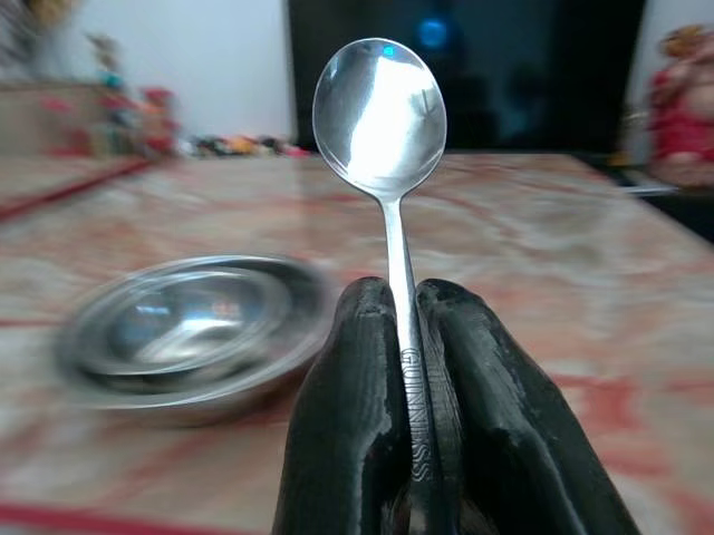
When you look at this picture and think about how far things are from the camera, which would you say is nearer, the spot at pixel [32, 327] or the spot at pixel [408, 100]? The spot at pixel [408, 100]
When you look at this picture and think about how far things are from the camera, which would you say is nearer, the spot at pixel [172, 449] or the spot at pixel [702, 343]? The spot at pixel [172, 449]
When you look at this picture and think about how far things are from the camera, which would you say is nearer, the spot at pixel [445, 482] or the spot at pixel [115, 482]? The spot at pixel [445, 482]
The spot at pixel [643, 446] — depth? 8.9 in
